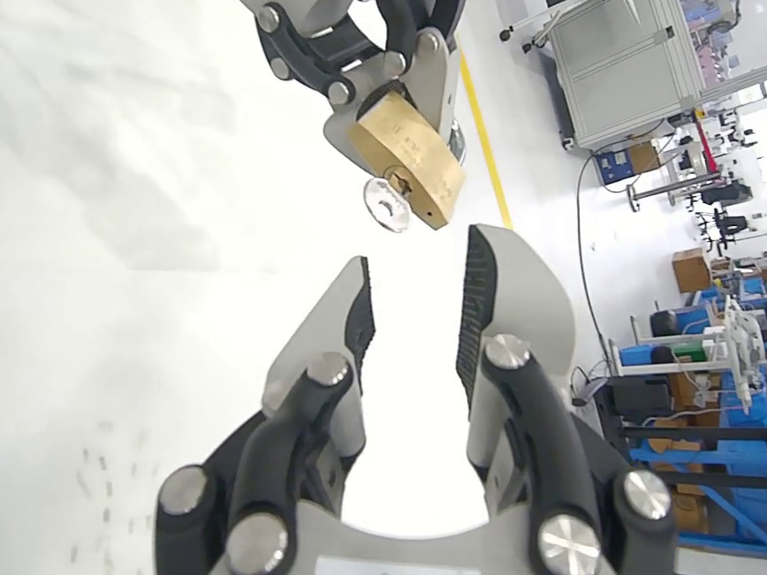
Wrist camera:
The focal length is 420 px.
Input: How wide is the rounded brass padlock at [408, 156], so I know how far to open the claw?
Output: 0.026 m
Input: Distance of the rounded brass padlock at [408, 156] from the lens?
Output: 0.143 m
Input: In the real world, how long is the rounded brass padlock at [408, 156]?
Output: 0.044 m
